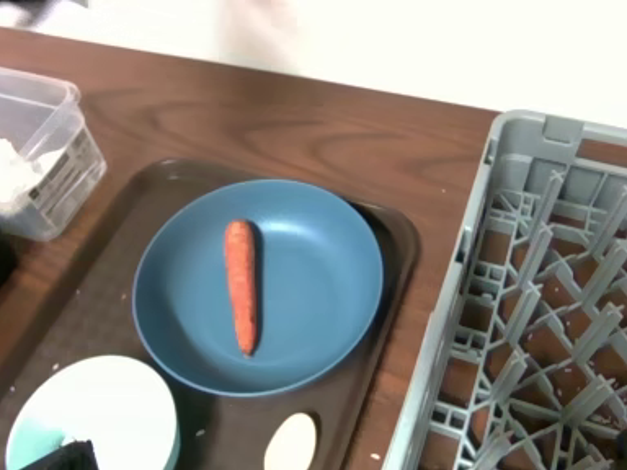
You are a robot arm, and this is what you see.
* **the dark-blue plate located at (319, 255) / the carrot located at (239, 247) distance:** 0.072 m
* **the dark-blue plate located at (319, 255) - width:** 0.202 m
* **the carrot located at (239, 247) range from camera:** 0.471 m
